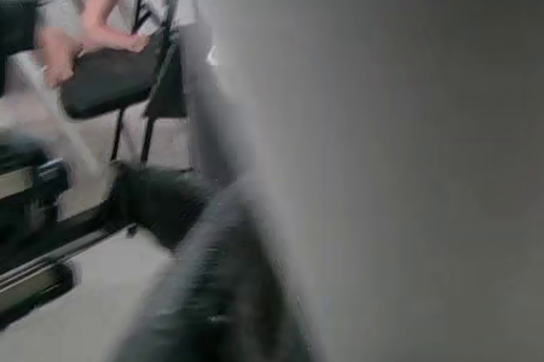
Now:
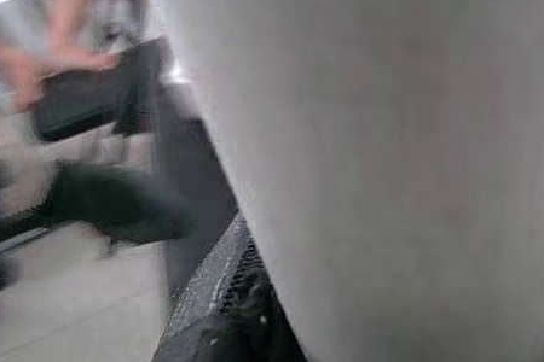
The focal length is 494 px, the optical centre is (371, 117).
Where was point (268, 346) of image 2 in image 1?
on the gripper
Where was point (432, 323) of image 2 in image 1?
out of view
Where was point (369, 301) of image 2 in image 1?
out of view
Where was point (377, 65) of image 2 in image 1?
out of view
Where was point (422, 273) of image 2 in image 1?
out of view
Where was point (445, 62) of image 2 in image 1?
out of view
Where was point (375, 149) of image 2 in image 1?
out of view
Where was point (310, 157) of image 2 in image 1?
out of view
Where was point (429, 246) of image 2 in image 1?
out of view
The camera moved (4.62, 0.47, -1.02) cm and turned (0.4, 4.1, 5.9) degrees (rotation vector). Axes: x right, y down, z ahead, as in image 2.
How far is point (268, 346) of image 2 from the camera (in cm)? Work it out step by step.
Match in image 1: it moves with the camera, so can't triangulate
Depth by eye ≈ 6.1 cm
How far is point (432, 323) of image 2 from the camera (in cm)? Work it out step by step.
Match in image 1: out of view, so can't triangulate
Depth by eye ≈ 5.3 cm
